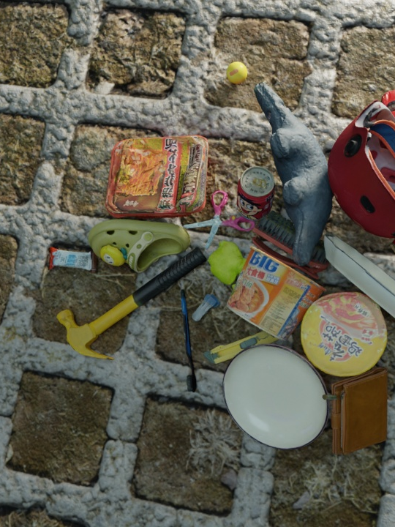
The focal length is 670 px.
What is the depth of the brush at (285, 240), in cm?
119.7
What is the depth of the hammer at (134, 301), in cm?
124.1
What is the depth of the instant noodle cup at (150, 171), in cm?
123.5
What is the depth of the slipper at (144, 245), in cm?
122.1
